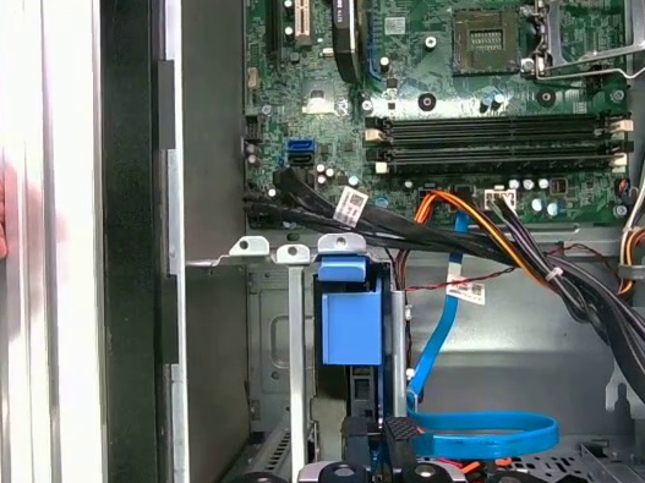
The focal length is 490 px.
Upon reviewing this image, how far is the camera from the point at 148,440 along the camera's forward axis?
16.7 cm

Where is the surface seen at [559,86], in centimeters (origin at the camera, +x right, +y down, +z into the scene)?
(15.0, -9.8, 30.1)

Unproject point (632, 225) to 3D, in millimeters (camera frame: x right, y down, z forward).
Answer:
(185, -10, 280)

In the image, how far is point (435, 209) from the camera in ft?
0.985

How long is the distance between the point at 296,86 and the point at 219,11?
0.073 metres

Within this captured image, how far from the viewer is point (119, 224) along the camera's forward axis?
0.170 meters

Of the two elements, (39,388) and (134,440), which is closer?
(134,440)

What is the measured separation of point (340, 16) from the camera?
25.1cm

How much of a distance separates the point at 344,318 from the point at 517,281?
0.620 ft

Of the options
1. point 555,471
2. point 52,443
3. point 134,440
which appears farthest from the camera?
point 52,443

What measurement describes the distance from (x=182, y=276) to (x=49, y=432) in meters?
0.274

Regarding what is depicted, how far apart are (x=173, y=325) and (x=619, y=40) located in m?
0.307

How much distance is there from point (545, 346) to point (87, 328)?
0.324 meters

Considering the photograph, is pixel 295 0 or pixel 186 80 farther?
pixel 295 0

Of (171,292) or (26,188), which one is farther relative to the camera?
(26,188)

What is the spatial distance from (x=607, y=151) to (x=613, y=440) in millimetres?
187

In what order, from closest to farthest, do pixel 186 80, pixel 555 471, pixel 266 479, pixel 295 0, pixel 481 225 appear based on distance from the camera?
pixel 266 479, pixel 186 80, pixel 481 225, pixel 555 471, pixel 295 0

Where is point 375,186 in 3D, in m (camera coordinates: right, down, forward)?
(0.034, -0.035, 0.314)

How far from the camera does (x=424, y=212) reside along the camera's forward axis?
0.896 feet

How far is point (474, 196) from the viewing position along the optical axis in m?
0.297

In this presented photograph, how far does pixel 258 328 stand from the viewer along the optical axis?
336mm

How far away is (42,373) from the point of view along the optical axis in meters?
0.365

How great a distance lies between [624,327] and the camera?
21.5cm
